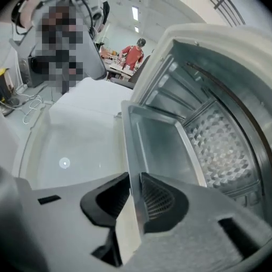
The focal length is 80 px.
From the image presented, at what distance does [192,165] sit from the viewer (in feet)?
0.532

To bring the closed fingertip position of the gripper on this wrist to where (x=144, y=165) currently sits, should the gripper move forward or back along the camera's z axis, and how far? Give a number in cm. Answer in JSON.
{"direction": "forward", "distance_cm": 2.9}

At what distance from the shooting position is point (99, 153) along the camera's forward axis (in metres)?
0.159

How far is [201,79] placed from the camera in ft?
0.453

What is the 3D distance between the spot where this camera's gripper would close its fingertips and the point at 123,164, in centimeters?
6.1

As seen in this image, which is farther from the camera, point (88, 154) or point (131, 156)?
point (88, 154)

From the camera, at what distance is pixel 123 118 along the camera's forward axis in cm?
14.0

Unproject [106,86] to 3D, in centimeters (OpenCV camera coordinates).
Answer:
(-13.6, -23.2, 32.2)

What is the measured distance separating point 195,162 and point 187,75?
20.4 centimetres

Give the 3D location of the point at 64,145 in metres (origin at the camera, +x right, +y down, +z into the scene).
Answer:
(-0.156, 0.021, 0.137)

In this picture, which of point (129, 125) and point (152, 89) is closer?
point (129, 125)

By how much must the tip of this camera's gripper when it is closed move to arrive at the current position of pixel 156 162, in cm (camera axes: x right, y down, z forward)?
(4.8, 0.2, 3.8)

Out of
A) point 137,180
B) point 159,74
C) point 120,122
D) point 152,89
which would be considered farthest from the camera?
point 120,122

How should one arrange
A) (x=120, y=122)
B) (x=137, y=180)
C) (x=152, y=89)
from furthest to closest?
(x=120, y=122)
(x=152, y=89)
(x=137, y=180)

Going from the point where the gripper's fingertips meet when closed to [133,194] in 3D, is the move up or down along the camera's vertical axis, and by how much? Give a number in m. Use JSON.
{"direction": "down", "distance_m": 0.031}

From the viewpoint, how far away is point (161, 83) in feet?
0.481

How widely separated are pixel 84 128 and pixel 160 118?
198 millimetres

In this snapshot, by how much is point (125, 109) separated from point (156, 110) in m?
0.090

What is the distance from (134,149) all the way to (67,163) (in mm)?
137

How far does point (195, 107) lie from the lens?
228 millimetres

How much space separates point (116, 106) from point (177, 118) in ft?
0.673

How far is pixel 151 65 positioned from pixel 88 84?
0.305 m

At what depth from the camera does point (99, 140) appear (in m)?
0.172

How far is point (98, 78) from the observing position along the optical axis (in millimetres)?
92

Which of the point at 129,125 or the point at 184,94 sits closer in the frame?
the point at 129,125

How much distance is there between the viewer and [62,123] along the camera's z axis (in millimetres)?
156

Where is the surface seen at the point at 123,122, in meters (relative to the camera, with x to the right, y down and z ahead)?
(-0.021, -0.023, 0.137)
